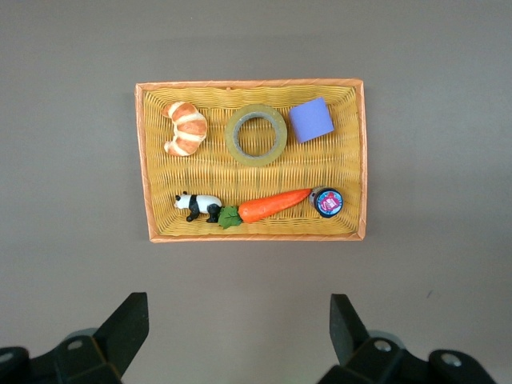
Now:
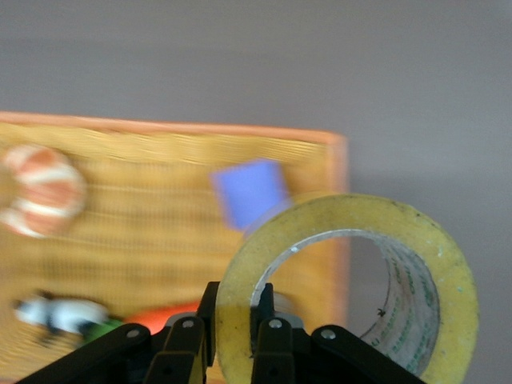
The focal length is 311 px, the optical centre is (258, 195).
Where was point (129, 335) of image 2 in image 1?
on the gripper
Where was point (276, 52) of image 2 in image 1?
[319, 34]
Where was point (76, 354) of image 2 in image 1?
on the gripper
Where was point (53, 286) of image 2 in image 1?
[190, 189]
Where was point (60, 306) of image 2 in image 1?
[199, 196]
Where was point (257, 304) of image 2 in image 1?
on the gripper
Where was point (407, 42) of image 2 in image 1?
[404, 19]
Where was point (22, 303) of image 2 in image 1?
[177, 196]
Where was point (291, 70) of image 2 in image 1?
[329, 45]
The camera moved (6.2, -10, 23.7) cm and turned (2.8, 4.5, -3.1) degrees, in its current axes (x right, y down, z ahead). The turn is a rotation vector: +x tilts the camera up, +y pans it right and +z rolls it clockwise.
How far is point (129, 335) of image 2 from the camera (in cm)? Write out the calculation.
In image 1: it moves with the camera, so can't triangulate
Depth ≈ 10.8 cm
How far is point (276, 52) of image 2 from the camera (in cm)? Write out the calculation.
In image 1: (319, 34)
Lens distortion: small
With the camera's turn undone = (319, 34) rotated by (-2.8, -4.5, 3.1) degrees = (301, 57)
Shift in x = 301 - 276 = 25 px
Pixels from centre = 301 - 258 = 43 px
Depth = (focal length × move right - pixels from centre × move ahead) / shift = (311 × 6.2 - 43 × 23.7) / 25 = (1928.2 - 1019.1) / 25 = 909.1 / 25 = 36.4 cm
